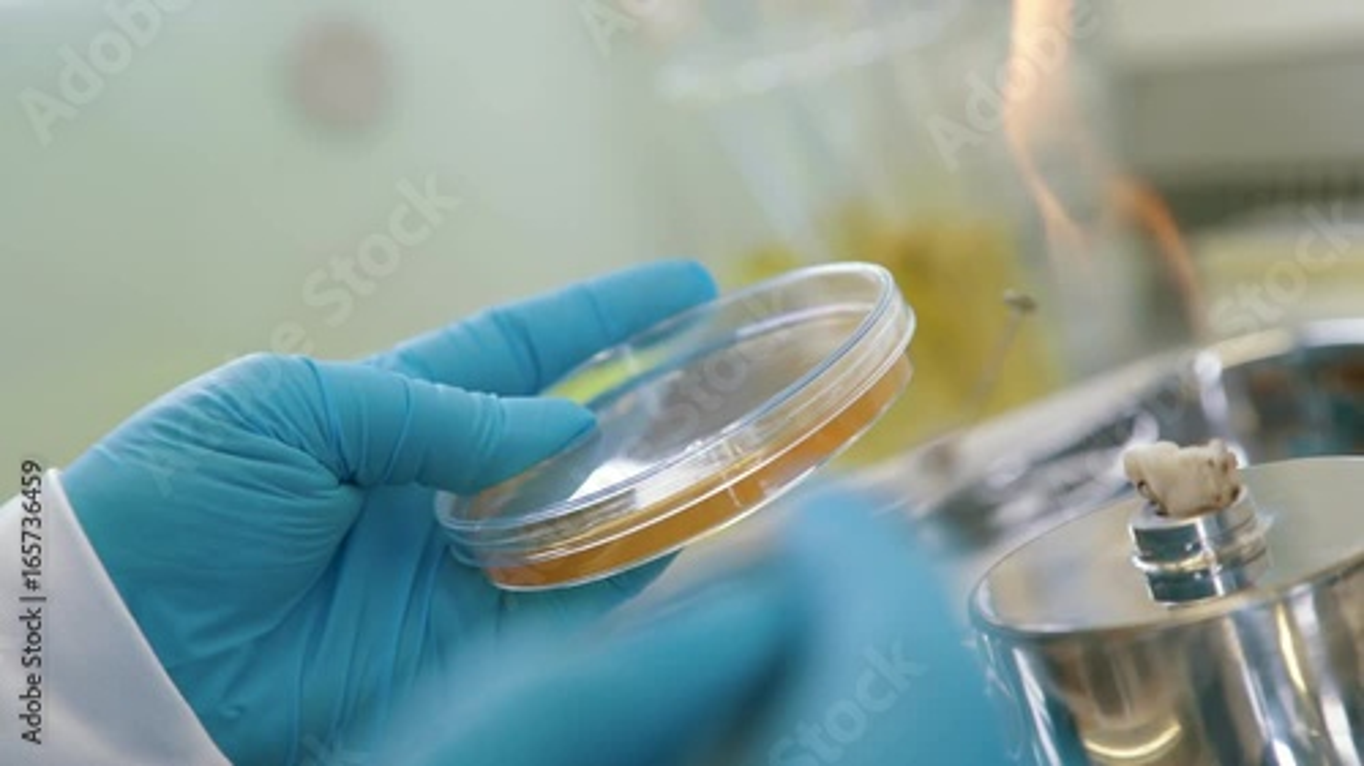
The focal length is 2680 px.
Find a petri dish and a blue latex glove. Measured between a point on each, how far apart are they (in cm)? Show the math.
Petri dish: at (694, 426), depth ≈ 50.3 cm
Blue latex glove: at (345, 513), depth ≈ 50.5 cm
Offset in the image plane ≈ 6.8 cm
Depth offset = 50.5 − 50.3 = 0.2 cm
Distance = √(offset in the image plane² + depth offset²) = √(6.8² + 0.2²) = 6.8 cm
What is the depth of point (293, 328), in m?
0.736
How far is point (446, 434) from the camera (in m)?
0.495
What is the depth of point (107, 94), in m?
0.712
